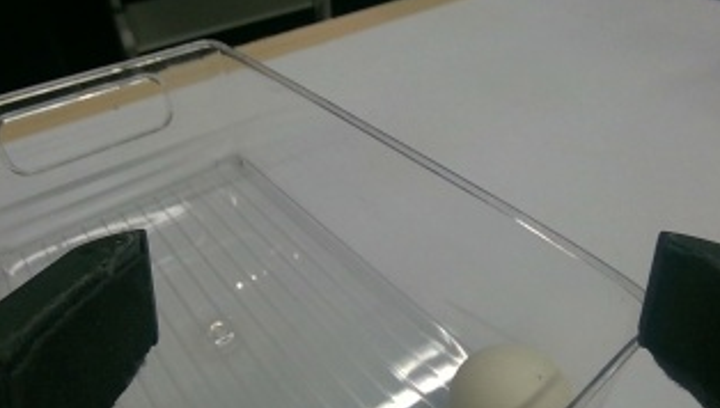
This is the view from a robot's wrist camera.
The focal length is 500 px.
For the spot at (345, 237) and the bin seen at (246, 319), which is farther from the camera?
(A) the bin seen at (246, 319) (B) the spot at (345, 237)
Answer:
B
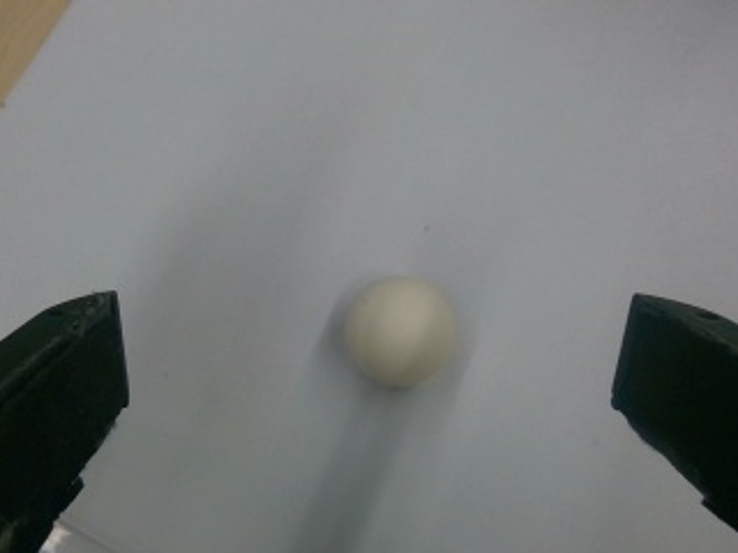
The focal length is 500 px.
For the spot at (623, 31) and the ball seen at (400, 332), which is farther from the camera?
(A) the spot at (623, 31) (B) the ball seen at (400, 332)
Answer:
A
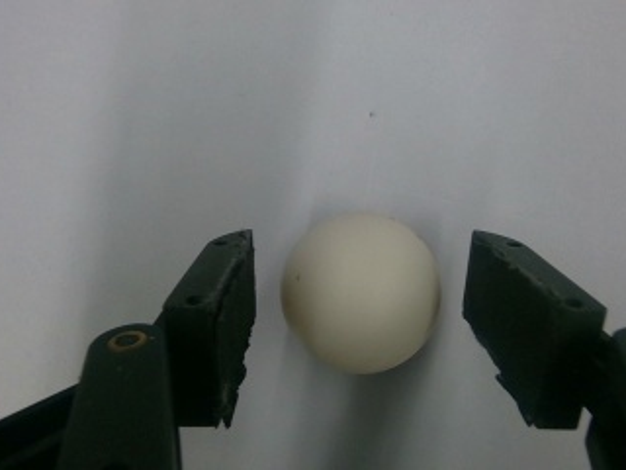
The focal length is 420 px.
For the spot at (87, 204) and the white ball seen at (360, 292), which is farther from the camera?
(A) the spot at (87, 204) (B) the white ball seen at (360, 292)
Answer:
A
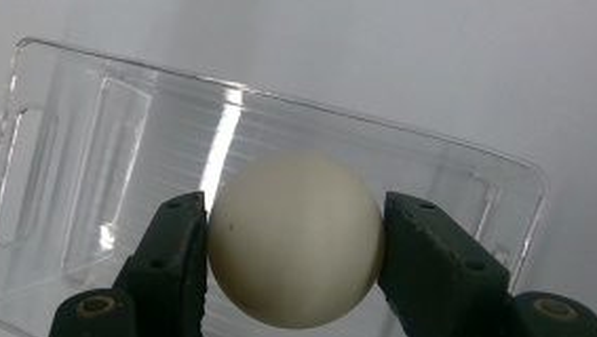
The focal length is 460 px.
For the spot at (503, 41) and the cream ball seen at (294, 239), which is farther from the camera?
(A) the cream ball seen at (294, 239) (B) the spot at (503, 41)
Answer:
B
